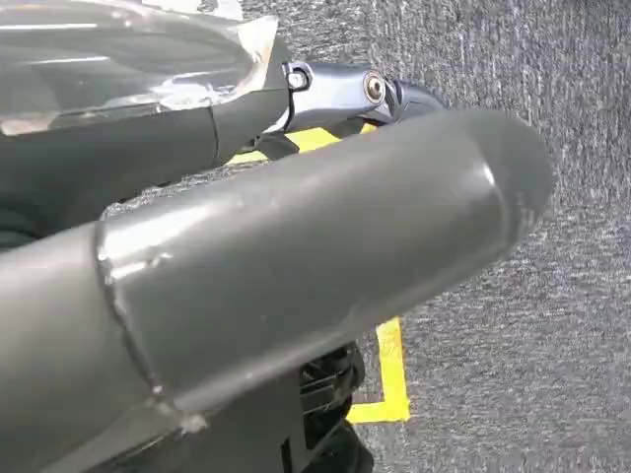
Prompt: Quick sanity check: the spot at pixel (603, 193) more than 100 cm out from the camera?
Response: No

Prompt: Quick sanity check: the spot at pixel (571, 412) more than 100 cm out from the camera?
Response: No

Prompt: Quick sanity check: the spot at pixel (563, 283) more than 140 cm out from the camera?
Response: No

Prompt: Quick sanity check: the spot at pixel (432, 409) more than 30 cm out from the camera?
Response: Yes

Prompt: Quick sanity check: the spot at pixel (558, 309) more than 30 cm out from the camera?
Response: Yes

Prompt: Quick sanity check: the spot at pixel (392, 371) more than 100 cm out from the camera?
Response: No

